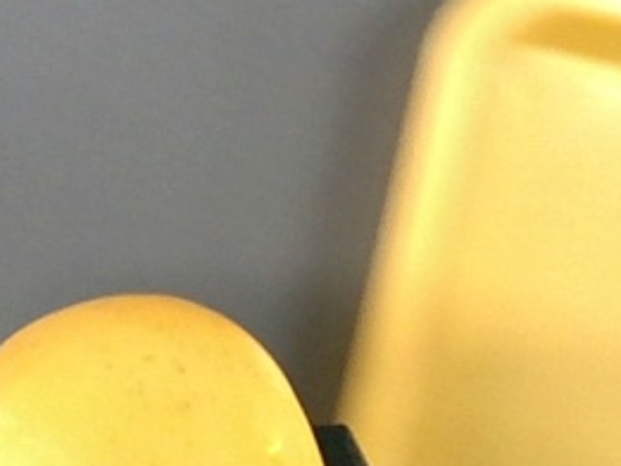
Depth of the point at (x=507, y=148) from the viewer? Answer: Depth: 31.0 centimeters.
I want to know how far the point at (x=72, y=391) is from the camera. Answer: About 13.4 centimeters.
What is the distance between the camera and the point at (x=538, y=286)? Answer: It's 31.8 centimeters away.
what is distance of the point at (x=120, y=322) to the camera Answer: Somewhere near 14.8 centimeters.
What depth does the camera see the point at (x=393, y=364) at? Answer: The camera is 29.5 centimeters from the point at (x=393, y=364).
Depth of the point at (x=431, y=452) from the viewer? Answer: I'd estimate 32.1 centimeters.
